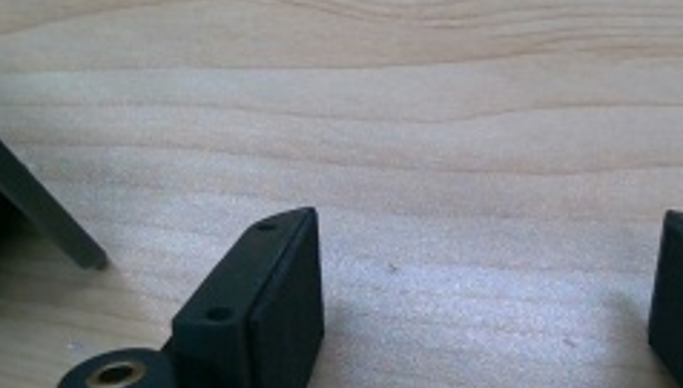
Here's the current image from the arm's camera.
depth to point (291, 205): 12.1cm.
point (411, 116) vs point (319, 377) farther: Point (411, 116).
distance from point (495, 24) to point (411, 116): 3.2cm.
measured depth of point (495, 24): 14.1cm.
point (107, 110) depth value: 14.0cm.
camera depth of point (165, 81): 14.2cm.
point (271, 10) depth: 15.1cm.
